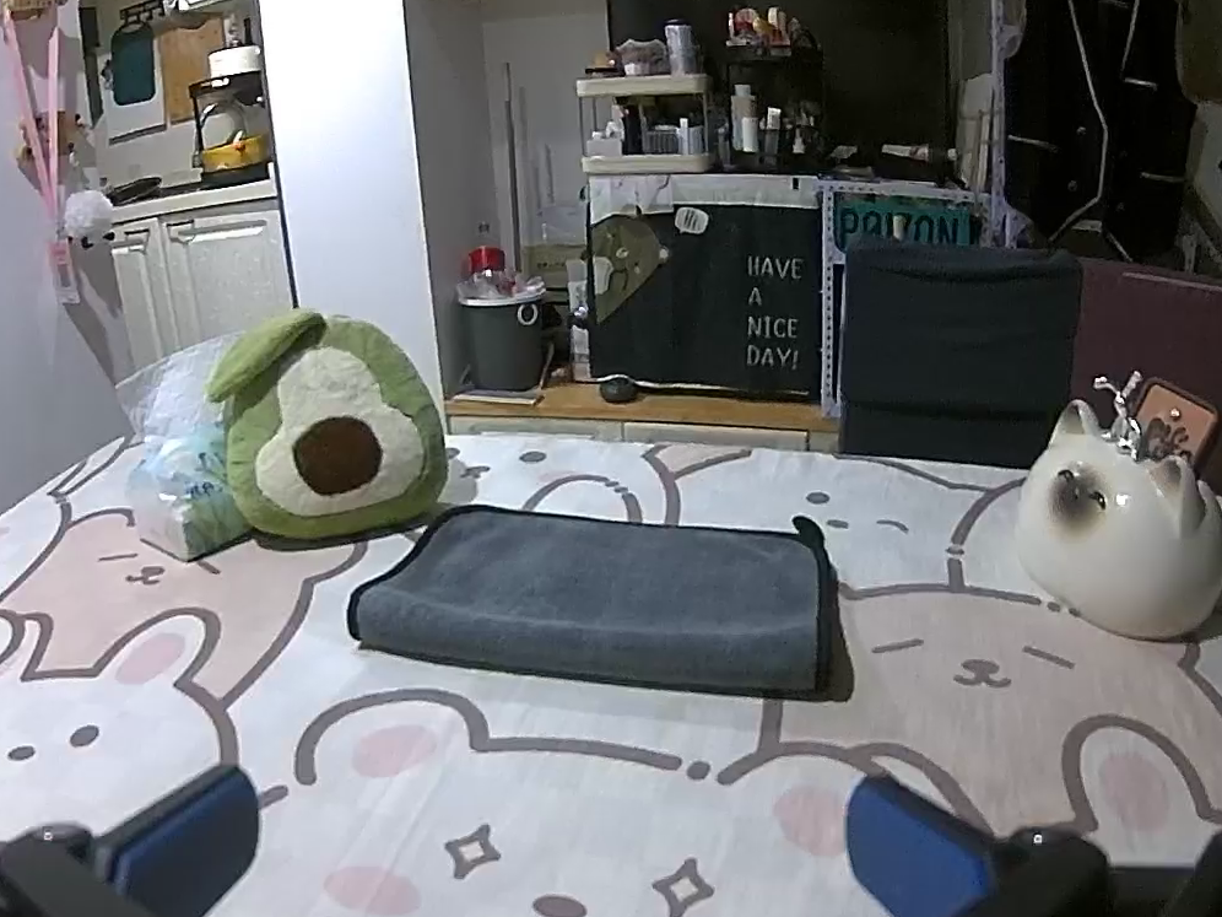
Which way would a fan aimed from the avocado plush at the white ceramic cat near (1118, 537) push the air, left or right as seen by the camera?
right
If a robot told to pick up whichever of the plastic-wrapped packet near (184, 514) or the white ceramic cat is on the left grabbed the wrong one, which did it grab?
the white ceramic cat
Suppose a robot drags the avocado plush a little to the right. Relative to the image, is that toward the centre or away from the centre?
toward the centre
